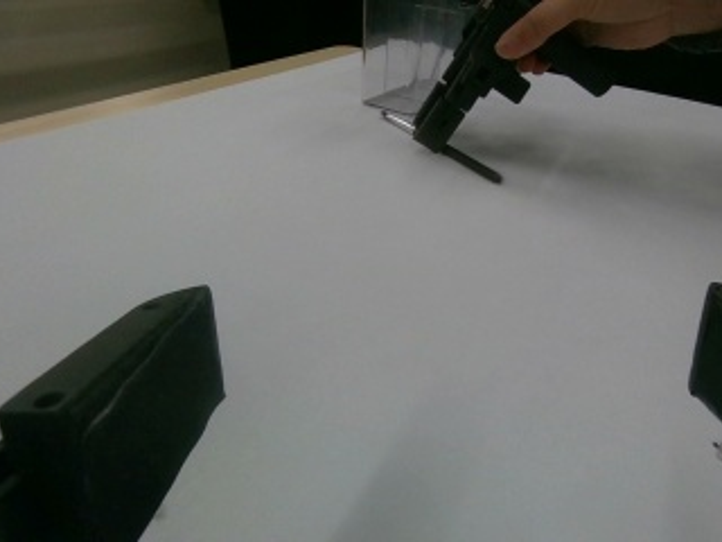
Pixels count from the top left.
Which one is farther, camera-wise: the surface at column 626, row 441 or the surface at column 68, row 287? surface at column 68, row 287
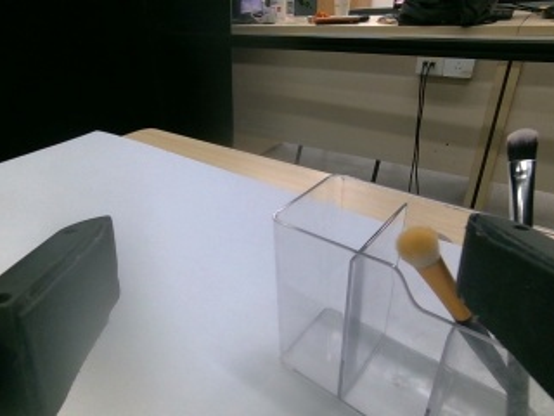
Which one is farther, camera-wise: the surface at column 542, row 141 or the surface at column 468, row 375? surface at column 542, row 141
